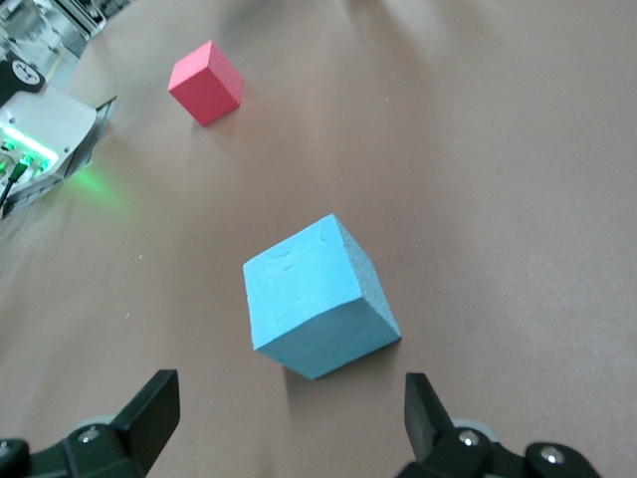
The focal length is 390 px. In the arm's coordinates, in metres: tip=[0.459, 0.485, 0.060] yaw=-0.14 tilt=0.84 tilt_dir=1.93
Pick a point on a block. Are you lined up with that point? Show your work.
Block: pixel (319, 297)
Where the gripper would land if lowered vertically: (358, 408)
Offset right in the image ~ 0.007 m, after correcting for the viewing angle (in raw pixels, the point is left of the landing spot)
Offset up in the image ~ 0.041 m
Image right, in the arm's axes = (cos(yaw), sin(yaw)) = (cos(-0.14), sin(-0.14)) = (0.990, -0.140)
Image up, in the arm's axes = (-sin(yaw), cos(yaw)) = (0.140, 0.990)
Move = offset right * image right + offset up * image up = 0.007 * (0.990, -0.140) + 0.041 * (0.140, 0.990) = (0.013, 0.040) m
New position = tip + move = (0.459, 0.485) + (0.013, 0.040) = (0.472, 0.525) m
Length of the move = sqrt(0.013**2 + 0.040**2) = 0.042 m
Lined up (within 0.02 m)? 0.042 >= 0.02, so no
